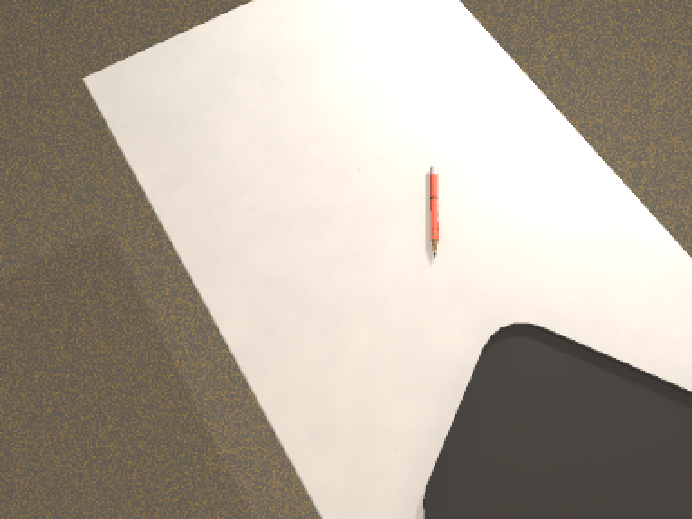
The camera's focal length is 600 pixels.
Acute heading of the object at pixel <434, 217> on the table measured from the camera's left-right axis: 87 deg
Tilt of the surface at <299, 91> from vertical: 90 deg
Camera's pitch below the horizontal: 68 deg
